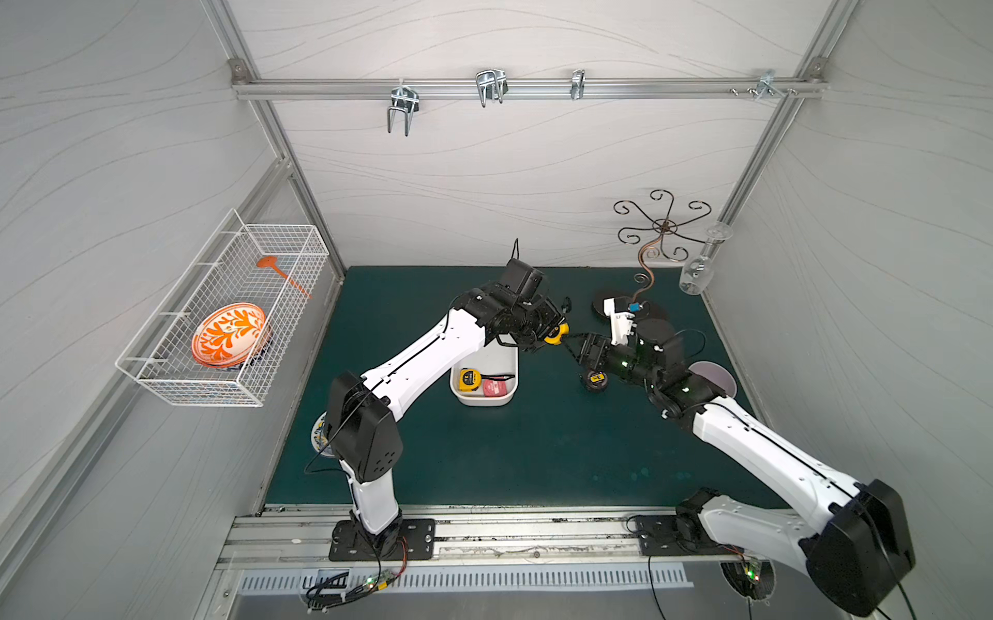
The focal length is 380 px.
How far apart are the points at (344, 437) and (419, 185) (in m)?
0.74
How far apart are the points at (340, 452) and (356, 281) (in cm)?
80.3
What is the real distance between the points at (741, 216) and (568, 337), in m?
0.71
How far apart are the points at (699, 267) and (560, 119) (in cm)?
48.6
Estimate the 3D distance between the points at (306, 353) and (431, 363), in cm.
73.8
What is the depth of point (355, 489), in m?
0.55
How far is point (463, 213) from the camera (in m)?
1.09
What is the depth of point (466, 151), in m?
0.96
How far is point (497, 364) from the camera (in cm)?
99.7
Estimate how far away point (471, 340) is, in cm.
54.3
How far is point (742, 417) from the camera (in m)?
0.53
